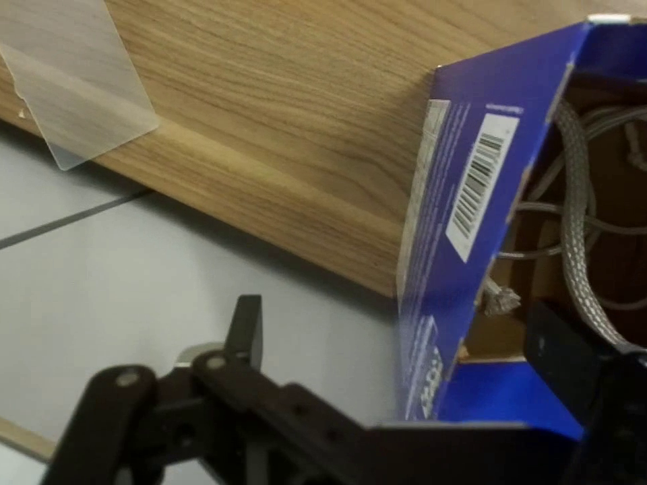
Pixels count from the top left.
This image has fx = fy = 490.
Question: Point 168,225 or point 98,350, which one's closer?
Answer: point 98,350

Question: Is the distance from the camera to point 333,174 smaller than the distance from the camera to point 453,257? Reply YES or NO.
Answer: NO

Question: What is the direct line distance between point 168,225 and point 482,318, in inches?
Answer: 10.1

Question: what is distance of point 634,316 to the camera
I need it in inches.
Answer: 14.3

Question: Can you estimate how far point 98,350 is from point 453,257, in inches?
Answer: 6.6

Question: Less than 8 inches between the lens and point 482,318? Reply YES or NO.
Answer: NO

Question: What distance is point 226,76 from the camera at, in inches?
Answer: 14.0

